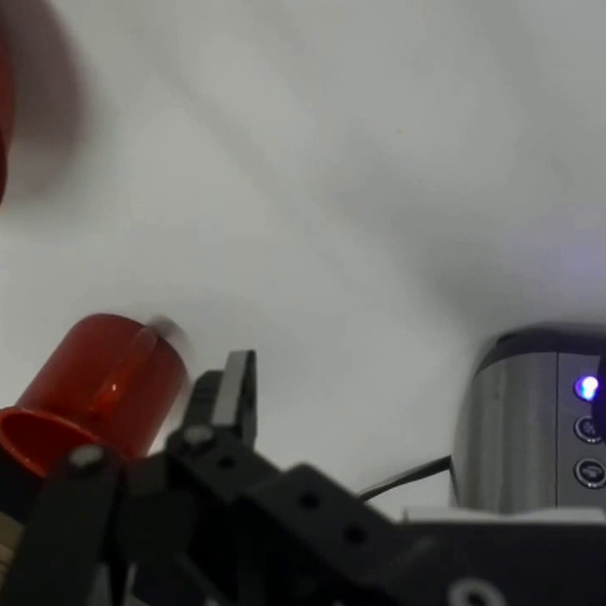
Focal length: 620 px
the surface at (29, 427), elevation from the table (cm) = 7
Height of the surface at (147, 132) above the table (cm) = 0
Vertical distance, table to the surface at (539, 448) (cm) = 6
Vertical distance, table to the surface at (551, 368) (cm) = 3
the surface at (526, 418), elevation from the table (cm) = 5
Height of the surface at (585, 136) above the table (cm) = 0
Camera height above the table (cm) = 22
